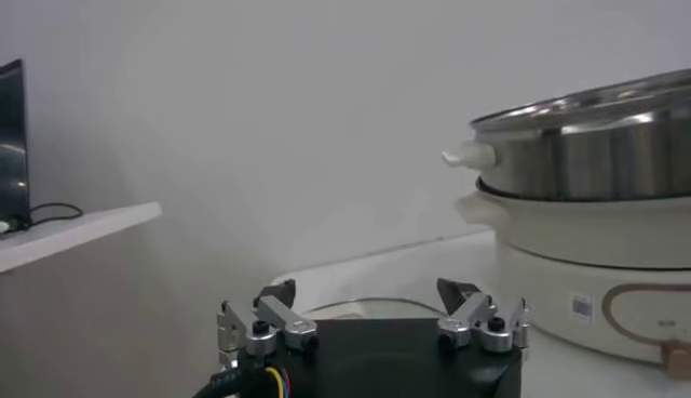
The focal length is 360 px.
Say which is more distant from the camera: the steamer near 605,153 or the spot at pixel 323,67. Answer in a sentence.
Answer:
Of the pair the steamer near 605,153 and the spot at pixel 323,67, the one farther out is the spot at pixel 323,67.
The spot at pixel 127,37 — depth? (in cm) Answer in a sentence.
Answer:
The distance between the lens and the spot at pixel 127,37 is 63.8 cm.
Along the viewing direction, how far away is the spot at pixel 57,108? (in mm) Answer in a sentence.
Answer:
The camera sees the spot at pixel 57,108 at a depth of 670 mm.
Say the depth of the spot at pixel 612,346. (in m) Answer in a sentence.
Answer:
The distance from the camera to the spot at pixel 612,346 is 0.300 m.
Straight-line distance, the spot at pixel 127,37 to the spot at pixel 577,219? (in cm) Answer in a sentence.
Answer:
The distance separating the spot at pixel 127,37 and the spot at pixel 577,219 is roughly 75.3 cm.
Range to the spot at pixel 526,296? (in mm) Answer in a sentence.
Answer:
The distance from the camera to the spot at pixel 526,296 is 363 mm.
